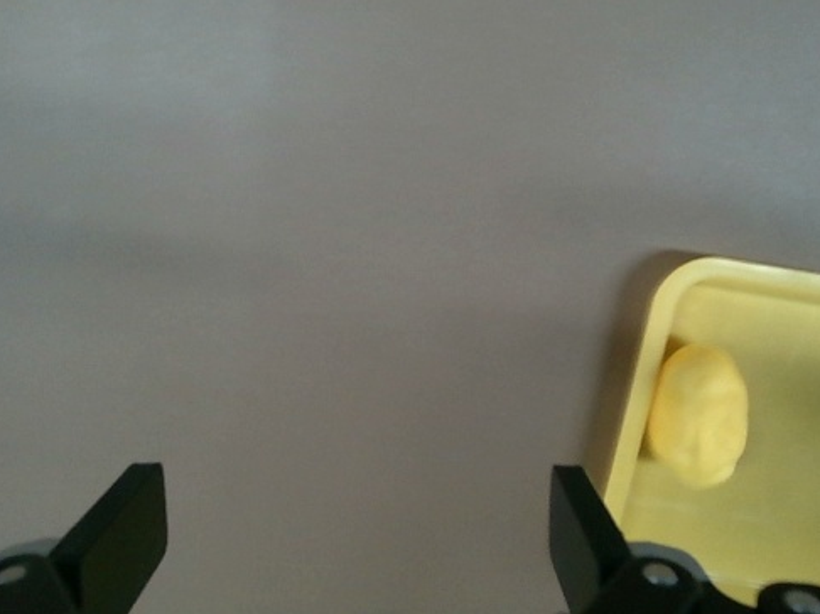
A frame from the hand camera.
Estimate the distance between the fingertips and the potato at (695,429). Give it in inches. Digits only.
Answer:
12.8
